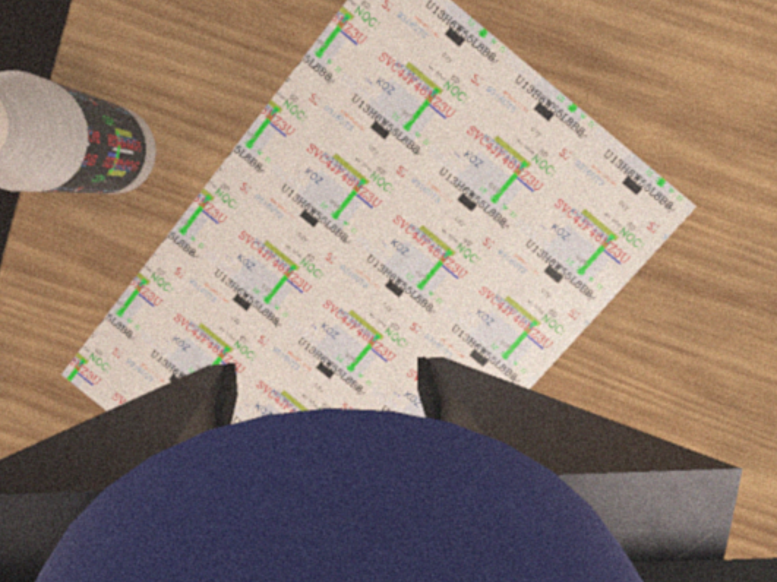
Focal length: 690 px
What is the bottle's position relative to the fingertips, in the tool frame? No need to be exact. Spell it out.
left: eleven centimetres; up: three centimetres; forward: fourteen centimetres
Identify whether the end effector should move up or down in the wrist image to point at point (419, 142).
up
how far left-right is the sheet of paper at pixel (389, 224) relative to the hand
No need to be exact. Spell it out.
right: four centimetres
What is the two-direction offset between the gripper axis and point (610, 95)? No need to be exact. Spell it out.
right: fifteen centimetres; up: four centimetres
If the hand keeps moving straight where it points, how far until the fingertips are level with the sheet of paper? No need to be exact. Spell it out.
twenty-four centimetres
